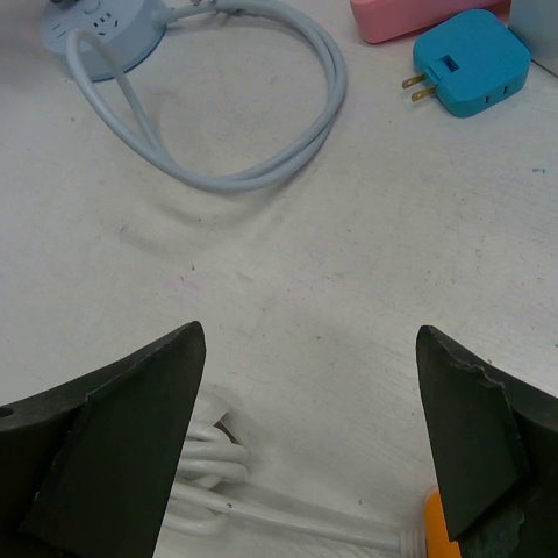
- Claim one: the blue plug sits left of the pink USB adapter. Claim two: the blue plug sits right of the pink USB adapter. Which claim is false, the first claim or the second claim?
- The first claim.
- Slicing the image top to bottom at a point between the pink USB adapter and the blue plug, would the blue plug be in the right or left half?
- Right.
